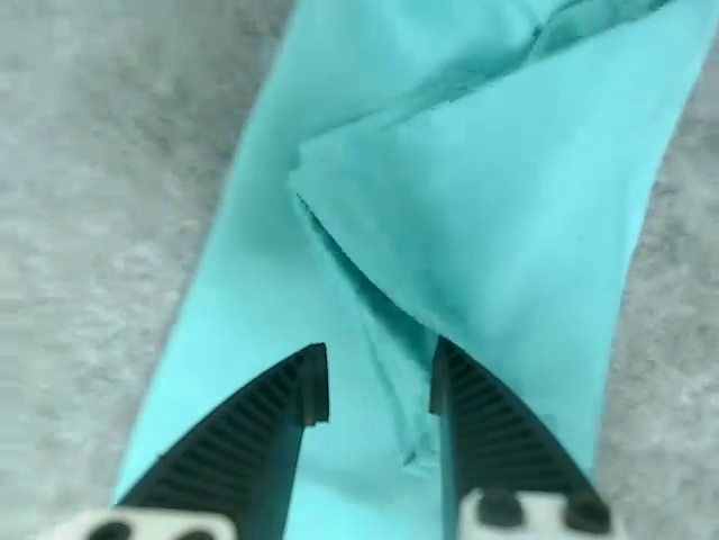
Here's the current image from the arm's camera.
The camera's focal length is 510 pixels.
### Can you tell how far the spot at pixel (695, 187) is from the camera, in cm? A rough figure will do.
about 15 cm

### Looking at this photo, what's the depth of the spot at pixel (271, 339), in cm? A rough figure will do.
about 17 cm

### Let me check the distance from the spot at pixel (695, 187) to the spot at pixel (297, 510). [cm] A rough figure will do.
about 17 cm

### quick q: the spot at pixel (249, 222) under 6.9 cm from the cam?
no

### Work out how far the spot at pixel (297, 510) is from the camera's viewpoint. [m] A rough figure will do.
about 0.19 m

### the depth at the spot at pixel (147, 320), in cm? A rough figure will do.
about 18 cm

